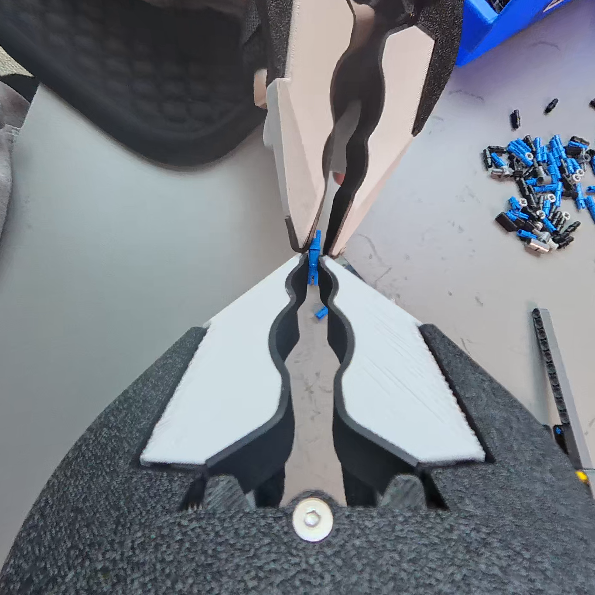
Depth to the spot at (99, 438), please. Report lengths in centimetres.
In camera coordinates, the spot at (99, 438) has a depth of 7.0 centimetres.

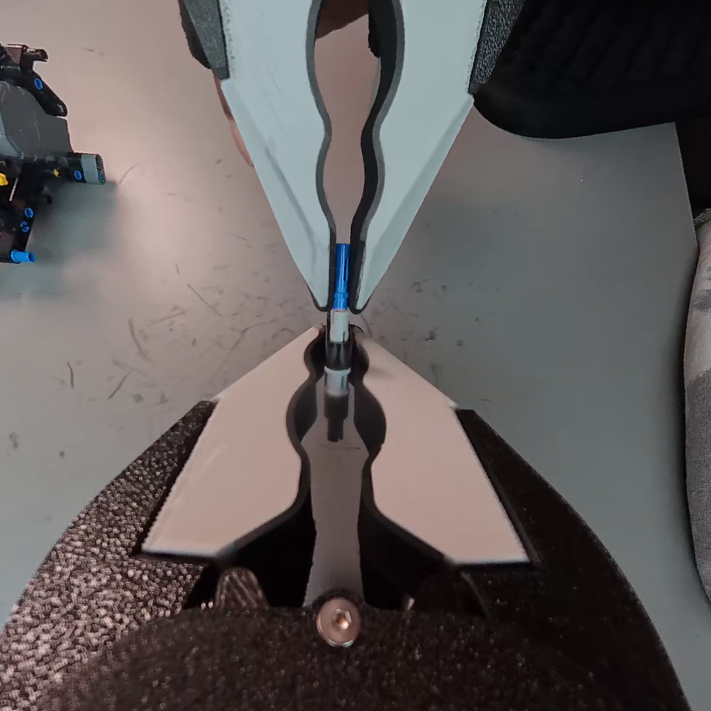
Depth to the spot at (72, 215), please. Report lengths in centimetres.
In camera coordinates, the spot at (72, 215) has a depth of 21.1 centimetres.

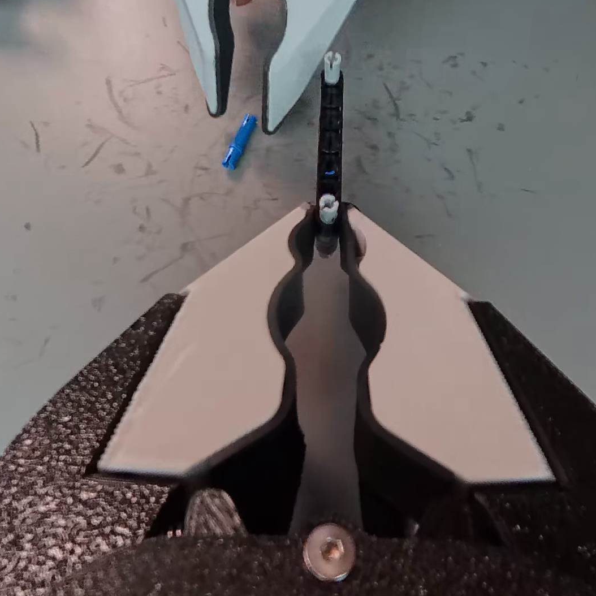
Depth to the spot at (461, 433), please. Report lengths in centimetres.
In camera coordinates, the spot at (461, 433) has a depth of 7.0 centimetres.

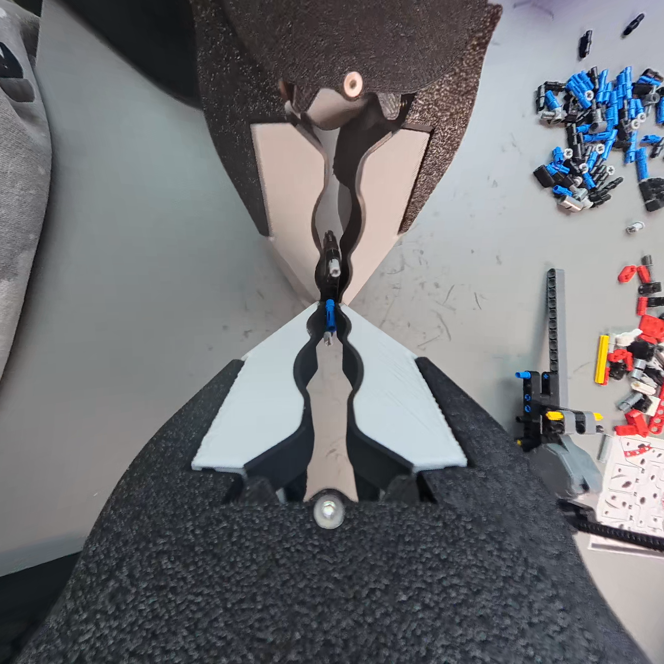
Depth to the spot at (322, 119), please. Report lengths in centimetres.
In camera coordinates, the spot at (322, 119) has a depth of 11.2 centimetres.

